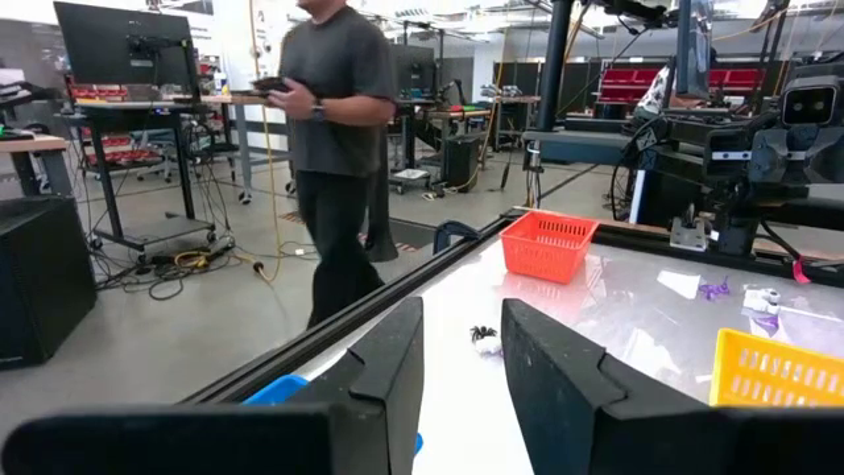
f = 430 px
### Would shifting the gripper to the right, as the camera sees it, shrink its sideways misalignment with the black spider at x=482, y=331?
yes

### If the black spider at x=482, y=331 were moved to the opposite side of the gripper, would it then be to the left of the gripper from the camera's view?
yes

